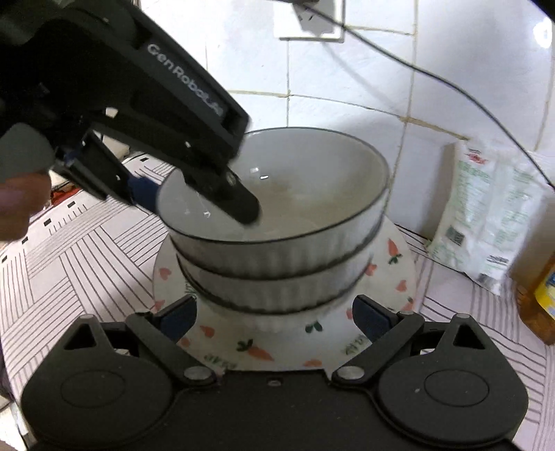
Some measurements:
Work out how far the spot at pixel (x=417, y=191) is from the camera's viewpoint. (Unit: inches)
10.5 in or so.

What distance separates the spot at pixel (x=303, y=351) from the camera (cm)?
It's roughly 15.7 cm from the lens.

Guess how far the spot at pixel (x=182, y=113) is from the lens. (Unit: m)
Its depth is about 0.075 m.

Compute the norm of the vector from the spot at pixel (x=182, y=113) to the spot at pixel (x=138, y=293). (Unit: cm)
approx 20.2 cm

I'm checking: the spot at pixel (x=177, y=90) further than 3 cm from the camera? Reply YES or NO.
YES

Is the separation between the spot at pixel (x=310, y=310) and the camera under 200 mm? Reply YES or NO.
YES

